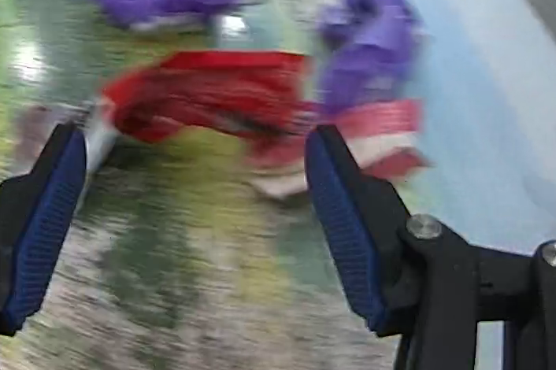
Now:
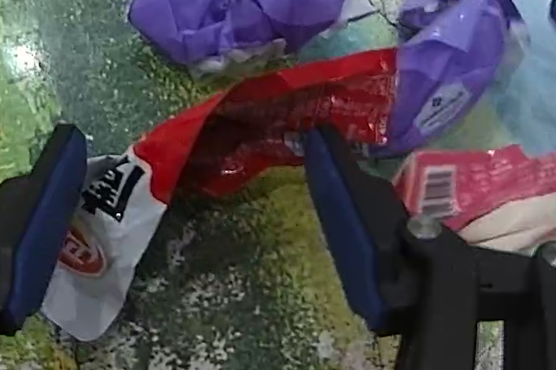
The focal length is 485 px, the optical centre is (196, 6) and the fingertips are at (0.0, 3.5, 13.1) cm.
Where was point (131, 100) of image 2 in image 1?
[95, 58]
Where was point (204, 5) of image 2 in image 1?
out of view
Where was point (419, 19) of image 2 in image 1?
[335, 28]
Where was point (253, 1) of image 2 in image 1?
out of view
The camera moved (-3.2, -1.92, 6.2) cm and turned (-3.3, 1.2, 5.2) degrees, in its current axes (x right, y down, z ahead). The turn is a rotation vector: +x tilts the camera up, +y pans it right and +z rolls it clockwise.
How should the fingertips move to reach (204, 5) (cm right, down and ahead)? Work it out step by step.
In image 1: out of view, so can't triangulate
Estimated depth ~ 14.8 cm
Right of the camera = (x - centre x) * depth / focal length = (204 - 196) * 14.8 / 485 = 0.2 cm
Down from the camera = (y - centre y) * depth / focal length = (5 - 6) * 14.8 / 485 = 0.0 cm
From the fingertips = (right, down, depth) - fingertips = (0.2, 0.0, 14.8) - (0.0, 3.5, 13.1) = (0.2, -3.5, 1.7) cm
Between the fingers? no
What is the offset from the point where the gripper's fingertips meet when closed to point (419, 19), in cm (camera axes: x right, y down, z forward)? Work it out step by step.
In image 1: (335, 28)
Lens distortion: too large to triangulate
Estimated depth ~ 17.6 cm
Right of the camera ~ 8.7 cm
Down from the camera ~ 0.5 cm
From the fingertips = (right, down, depth) - fingertips = (8.7, 0.5, 17.6) - (0.0, 3.5, 13.1) = (8.7, -3.0, 4.5) cm
Between the fingers? no
